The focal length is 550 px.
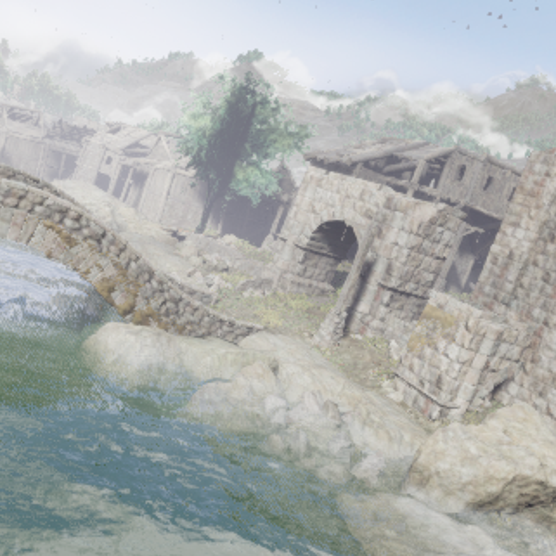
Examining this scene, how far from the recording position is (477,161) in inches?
1364

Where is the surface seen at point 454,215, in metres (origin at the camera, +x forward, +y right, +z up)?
(23.78, 7.07, 2.56)

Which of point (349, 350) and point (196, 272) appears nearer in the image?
point (349, 350)

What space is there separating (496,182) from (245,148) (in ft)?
60.0

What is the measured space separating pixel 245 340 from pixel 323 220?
8.41 m

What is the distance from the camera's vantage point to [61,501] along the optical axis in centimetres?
1060

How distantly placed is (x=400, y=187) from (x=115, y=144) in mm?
35239

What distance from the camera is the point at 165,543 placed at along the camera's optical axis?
1045 centimetres

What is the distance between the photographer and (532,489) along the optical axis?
1373cm

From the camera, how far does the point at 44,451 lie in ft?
39.1

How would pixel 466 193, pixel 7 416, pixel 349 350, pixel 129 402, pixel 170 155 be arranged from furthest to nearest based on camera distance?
pixel 170 155 → pixel 466 193 → pixel 349 350 → pixel 129 402 → pixel 7 416

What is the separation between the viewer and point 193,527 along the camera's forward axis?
11116 mm

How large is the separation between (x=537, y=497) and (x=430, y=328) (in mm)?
6098

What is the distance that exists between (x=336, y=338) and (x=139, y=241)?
15.3 m

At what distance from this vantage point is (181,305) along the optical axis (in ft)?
63.6

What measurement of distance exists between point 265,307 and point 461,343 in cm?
964

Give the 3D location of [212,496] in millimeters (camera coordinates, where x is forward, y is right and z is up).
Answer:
(12319, -1527, -4885)

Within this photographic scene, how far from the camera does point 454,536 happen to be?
485 inches

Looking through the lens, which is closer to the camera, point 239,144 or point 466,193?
point 466,193

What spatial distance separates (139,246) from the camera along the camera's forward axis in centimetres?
3172

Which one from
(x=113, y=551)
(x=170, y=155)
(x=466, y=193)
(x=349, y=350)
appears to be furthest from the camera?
(x=170, y=155)

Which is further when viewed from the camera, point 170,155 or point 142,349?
point 170,155

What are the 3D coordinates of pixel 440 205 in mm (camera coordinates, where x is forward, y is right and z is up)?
(23318, 6397, 2933)
